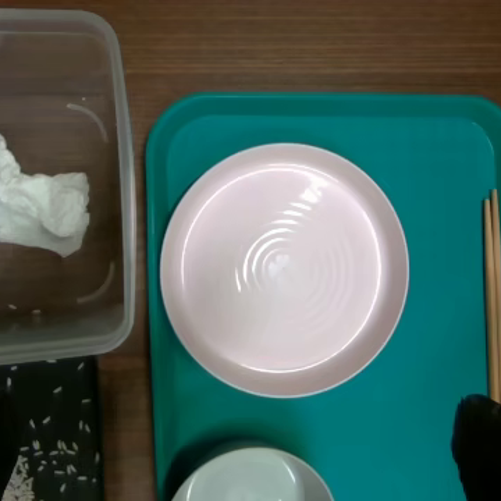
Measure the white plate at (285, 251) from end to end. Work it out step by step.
Real span: about 18.7 cm
Endpoints: (283, 144), (283, 395)
Span in pixels = 395 - 144 = 251 px
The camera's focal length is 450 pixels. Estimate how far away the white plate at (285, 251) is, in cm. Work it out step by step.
Depth = focal length * real span / span in pixels = 450 * 18.7 / 251 = 33.5 cm
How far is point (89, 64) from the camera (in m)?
0.28
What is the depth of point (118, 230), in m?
0.34
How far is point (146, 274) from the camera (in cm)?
33.7
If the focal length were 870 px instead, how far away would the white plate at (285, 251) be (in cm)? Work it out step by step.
Depth = focal length * real span / span in pixels = 870 * 18.7 / 251 = 64.8 cm
